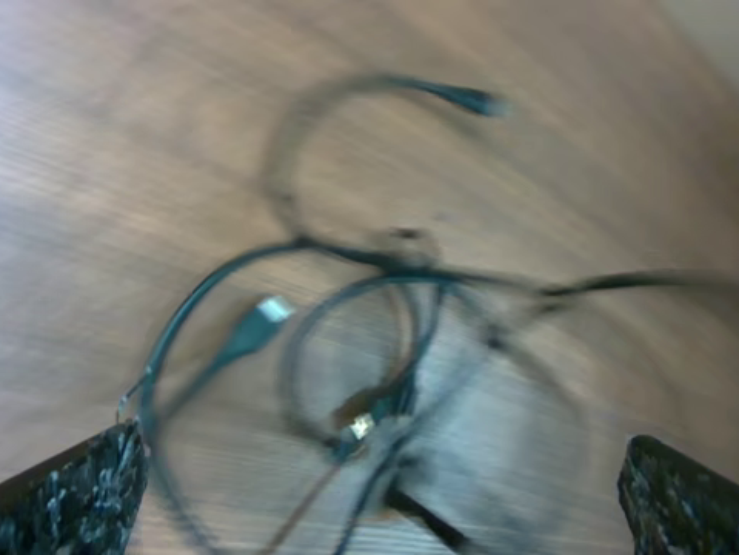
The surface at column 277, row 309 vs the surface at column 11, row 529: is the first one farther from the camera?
yes
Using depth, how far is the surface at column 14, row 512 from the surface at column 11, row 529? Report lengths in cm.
0.2 centimetres
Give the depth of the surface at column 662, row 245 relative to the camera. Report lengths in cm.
49.0 centimetres
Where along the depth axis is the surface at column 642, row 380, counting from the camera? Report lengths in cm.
48.0 centimetres
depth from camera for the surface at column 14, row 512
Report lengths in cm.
6.5 centimetres
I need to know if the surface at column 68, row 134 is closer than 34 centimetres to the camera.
yes
